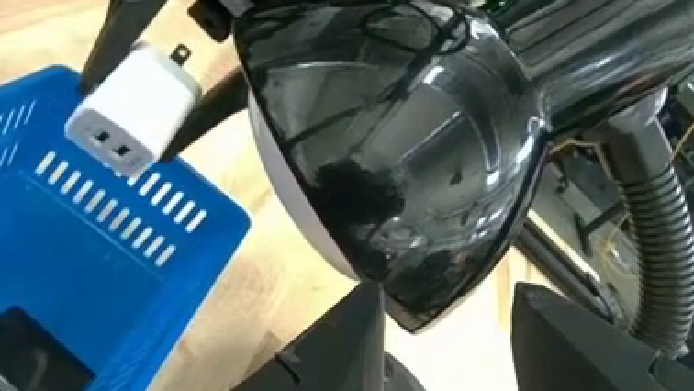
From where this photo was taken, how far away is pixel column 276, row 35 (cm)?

18.6

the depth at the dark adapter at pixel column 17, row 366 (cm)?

23.1

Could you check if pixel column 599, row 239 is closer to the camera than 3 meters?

Nope.

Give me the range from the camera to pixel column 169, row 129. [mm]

233

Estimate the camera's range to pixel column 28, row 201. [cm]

29.5

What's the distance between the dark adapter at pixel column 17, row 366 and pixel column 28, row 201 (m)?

0.092

